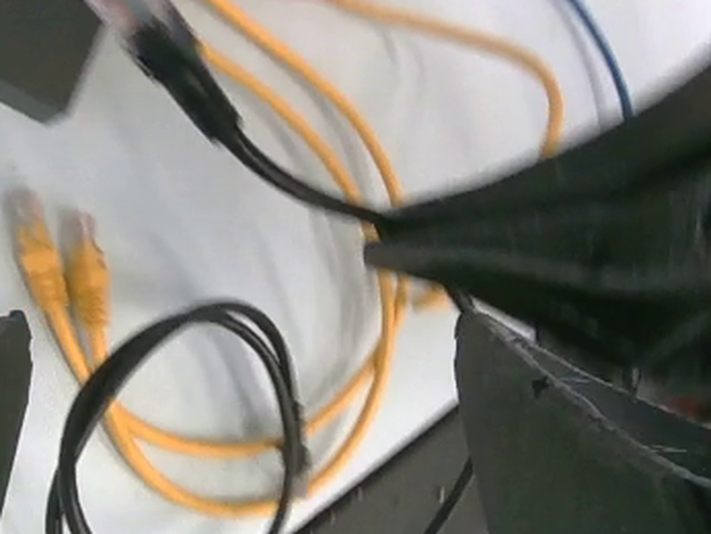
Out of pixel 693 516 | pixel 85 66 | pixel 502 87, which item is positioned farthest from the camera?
pixel 502 87

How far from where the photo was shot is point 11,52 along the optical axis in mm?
262

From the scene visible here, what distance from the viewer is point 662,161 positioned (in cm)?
17.7

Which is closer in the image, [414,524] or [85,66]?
[85,66]

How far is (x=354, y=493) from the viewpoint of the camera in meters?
0.397

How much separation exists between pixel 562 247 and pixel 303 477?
205 mm

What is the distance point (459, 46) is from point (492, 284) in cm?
26.2

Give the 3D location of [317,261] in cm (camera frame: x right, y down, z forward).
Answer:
(-1.9, -0.3, 38.3)

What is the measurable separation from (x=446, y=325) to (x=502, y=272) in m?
0.228

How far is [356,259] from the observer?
400mm

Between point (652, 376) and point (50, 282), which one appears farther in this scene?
point (50, 282)

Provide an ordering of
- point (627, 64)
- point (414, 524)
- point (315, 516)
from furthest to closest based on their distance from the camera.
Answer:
point (627, 64), point (414, 524), point (315, 516)

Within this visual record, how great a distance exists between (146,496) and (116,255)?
9.9cm

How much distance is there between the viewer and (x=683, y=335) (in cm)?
19.7

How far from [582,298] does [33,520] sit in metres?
0.211

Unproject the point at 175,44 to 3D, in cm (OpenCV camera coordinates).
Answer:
(-3.7, -4.6, 16.0)

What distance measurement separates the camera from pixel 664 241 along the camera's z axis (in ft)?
0.563

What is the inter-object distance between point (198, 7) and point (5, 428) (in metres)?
0.256

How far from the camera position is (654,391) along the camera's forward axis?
21.5 centimetres

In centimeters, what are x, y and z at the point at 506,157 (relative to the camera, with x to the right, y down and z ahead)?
(8.7, -6.5, 48.1)

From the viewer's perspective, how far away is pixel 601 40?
1.748ft

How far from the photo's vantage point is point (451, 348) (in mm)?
445

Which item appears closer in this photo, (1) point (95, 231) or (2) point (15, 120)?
(2) point (15, 120)
